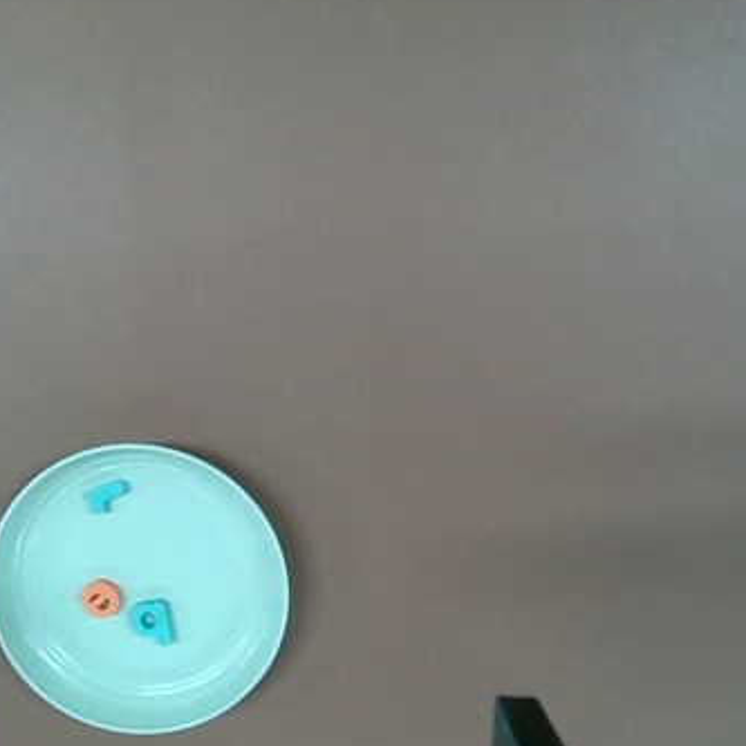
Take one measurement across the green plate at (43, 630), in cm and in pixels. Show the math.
Actual size ≈ 19.7 cm
Opposite edges: (138, 444), (138, 733)
Size in the image = 733 - 444 = 289 px
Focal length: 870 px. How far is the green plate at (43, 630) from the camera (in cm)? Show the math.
Depth = focal length × actual size / size in the image = 870 × 19.7 / 289 = 59.3 cm
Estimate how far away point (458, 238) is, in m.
0.550
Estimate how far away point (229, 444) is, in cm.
57.4
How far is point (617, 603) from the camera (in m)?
0.584
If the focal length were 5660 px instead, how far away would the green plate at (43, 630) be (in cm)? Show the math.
Depth = focal length × actual size / size in the image = 5660 × 19.7 / 289 = 385.8 cm
